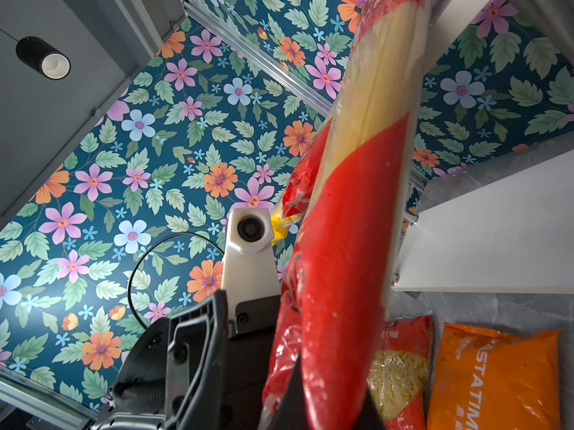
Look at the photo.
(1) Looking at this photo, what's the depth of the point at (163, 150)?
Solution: 77.4 cm
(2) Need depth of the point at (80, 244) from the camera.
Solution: 73.9 cm
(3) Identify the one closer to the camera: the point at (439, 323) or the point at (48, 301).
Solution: the point at (439, 323)
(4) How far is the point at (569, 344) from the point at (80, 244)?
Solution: 100.9 cm
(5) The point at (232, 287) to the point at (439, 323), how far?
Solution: 44.5 cm
